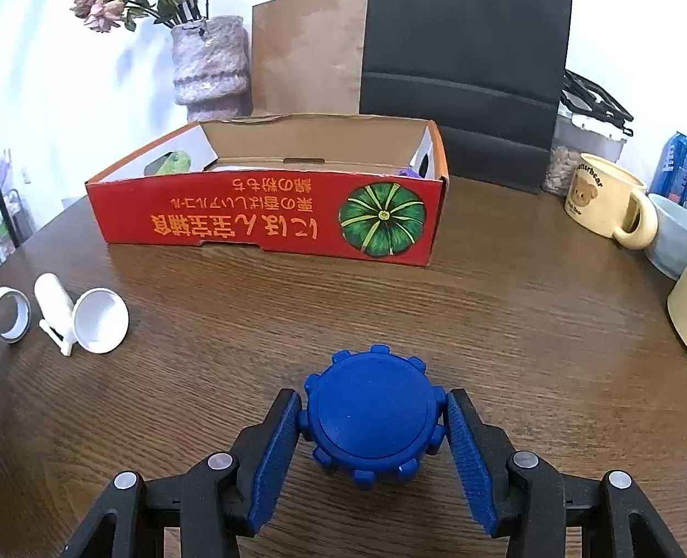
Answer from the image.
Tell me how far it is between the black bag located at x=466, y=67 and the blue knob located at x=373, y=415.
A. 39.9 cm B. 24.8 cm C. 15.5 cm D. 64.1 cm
A
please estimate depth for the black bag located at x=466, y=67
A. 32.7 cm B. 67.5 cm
A
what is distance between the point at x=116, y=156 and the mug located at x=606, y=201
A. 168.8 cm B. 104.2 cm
B
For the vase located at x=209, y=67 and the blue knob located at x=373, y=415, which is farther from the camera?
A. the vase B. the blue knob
A
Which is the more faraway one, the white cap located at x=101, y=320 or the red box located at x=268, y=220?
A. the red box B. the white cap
A
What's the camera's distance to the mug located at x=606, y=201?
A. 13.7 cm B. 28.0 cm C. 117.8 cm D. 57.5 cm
B
